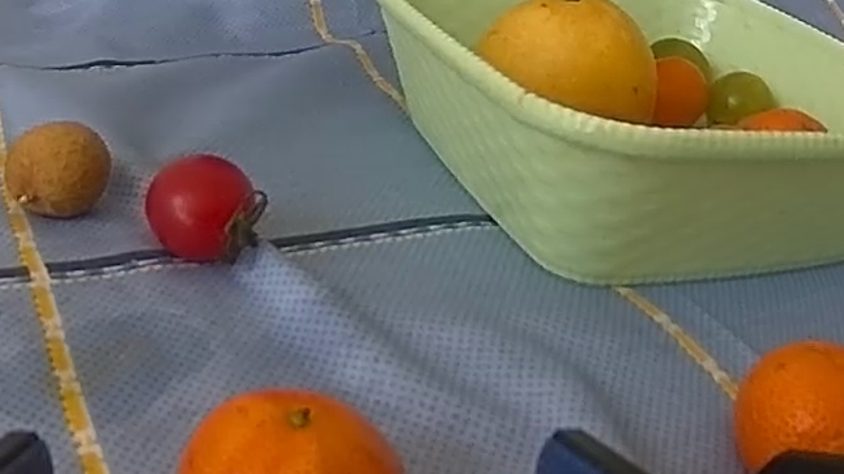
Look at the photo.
- In a left-to-right scan of the image, is the red fruit at [207, 204] met before or after the midpoint?
- Before.
- Suppose the arm on whichever side of the frame is closer handles the yellow fruit at [578, 51]. Is that the right-side arm?
- Yes.
- Facing the lens head-on, would the yellow fruit at [578, 51] be off to your right or left?
- Left.
